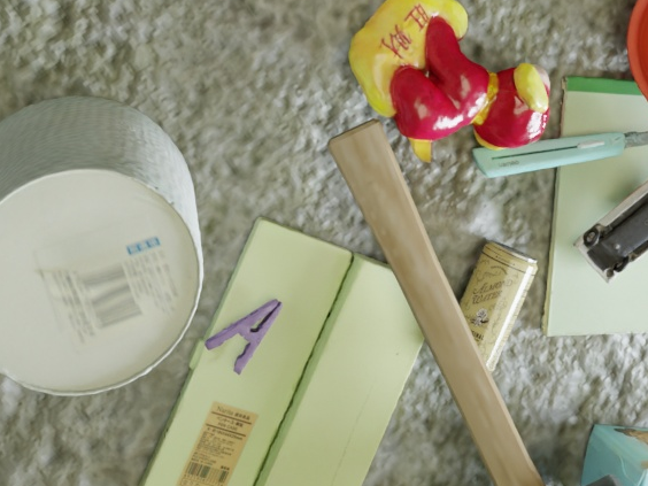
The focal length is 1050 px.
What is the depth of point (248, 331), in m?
0.629
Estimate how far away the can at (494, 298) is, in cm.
69.5
